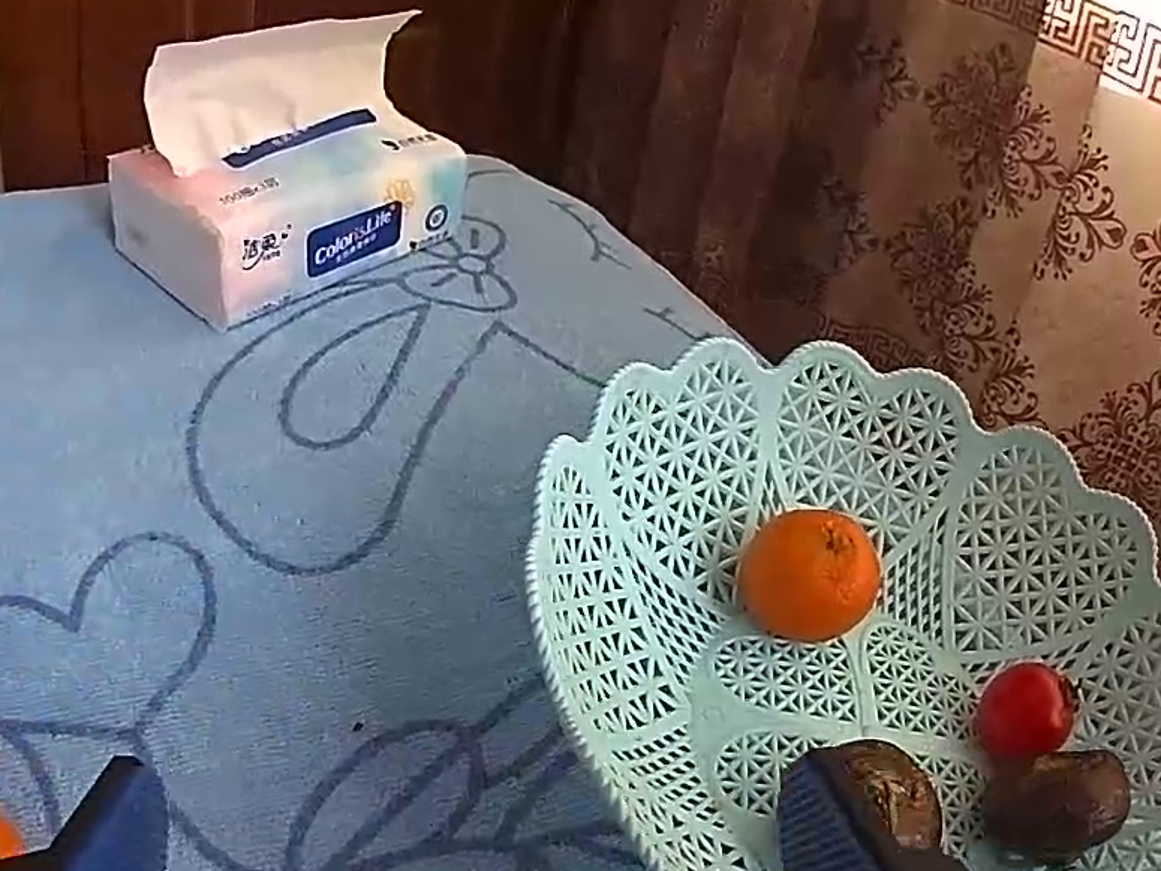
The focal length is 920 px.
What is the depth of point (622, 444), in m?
0.24
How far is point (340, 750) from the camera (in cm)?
21.3
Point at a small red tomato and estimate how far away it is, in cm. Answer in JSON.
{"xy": [1025, 714], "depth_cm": 21.8}
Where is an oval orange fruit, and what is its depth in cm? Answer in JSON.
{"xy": [809, 571], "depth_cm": 23.5}
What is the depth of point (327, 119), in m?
0.35
